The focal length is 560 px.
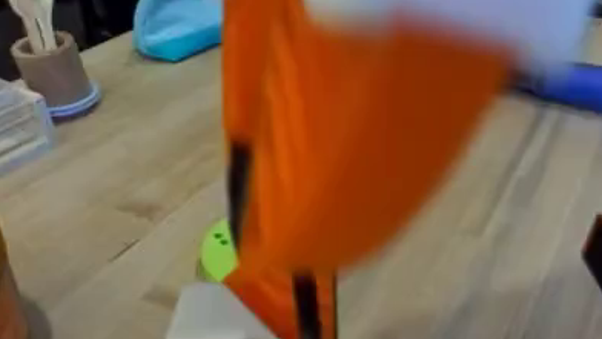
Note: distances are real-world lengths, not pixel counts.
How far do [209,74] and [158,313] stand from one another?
368 millimetres

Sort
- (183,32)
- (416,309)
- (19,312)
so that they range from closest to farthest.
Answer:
(19,312), (416,309), (183,32)

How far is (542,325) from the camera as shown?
0.360 meters

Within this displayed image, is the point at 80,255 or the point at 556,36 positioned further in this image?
the point at 80,255

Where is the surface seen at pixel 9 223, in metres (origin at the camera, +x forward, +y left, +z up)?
(0.452, 0.231, -0.043)

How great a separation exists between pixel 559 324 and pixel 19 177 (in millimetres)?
455

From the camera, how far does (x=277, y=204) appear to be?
0.099 m

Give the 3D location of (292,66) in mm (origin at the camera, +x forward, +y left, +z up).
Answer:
(93, 1, 17)

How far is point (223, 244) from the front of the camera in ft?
1.308

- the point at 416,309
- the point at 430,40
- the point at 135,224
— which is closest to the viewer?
the point at 430,40

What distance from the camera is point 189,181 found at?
49.8 centimetres

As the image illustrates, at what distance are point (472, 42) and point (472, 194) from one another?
1.415 ft

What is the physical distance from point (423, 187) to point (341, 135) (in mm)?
16

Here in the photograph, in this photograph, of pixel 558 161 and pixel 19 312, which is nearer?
pixel 19 312

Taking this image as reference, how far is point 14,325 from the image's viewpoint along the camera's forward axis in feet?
1.004

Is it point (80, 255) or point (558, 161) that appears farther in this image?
point (558, 161)

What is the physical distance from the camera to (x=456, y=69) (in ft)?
0.239

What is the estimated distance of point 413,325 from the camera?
0.361 metres

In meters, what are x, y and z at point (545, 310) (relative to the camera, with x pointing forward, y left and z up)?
(0.371, -0.168, -0.097)

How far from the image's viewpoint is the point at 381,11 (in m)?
0.067

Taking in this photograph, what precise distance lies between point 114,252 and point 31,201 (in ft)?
0.347

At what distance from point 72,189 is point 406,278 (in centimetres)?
29.4

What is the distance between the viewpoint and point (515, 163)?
519 mm
